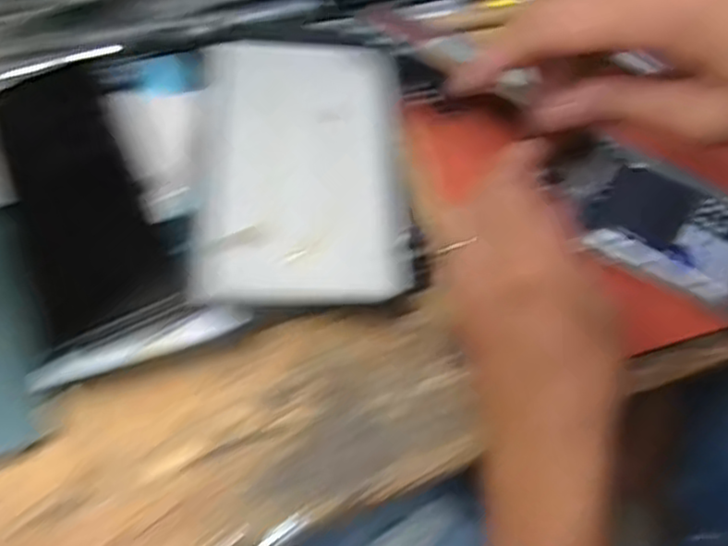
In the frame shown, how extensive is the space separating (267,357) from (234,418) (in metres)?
0.035

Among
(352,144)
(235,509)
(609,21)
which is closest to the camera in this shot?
(609,21)

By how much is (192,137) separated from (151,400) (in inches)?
5.43

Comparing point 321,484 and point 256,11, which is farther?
point 256,11

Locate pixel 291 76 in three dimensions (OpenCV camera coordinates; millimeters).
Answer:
(-39, -107, 406)

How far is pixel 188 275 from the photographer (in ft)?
1.169

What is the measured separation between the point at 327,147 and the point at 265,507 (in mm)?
185

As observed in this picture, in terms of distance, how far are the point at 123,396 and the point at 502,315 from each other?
189 millimetres

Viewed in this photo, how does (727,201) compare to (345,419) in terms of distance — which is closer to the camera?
(345,419)

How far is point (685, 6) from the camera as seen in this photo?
25.5 cm

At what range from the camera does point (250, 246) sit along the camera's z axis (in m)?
0.366

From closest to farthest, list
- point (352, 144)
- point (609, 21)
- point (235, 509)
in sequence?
point (609, 21) < point (235, 509) < point (352, 144)

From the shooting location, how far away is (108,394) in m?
0.367

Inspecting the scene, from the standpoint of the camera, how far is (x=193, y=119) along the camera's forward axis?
401 mm

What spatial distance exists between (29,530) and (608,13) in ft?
1.074

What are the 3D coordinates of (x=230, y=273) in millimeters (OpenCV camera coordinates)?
(-63, 1, 357)

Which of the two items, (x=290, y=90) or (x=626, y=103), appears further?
(x=290, y=90)

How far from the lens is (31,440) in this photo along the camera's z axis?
0.357m

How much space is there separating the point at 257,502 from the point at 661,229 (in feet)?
0.881

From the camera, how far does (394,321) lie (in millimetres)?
387

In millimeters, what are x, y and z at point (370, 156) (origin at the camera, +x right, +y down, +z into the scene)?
(4, -62, 396)

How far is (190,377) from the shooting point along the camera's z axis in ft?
1.225

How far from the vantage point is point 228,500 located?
349 millimetres
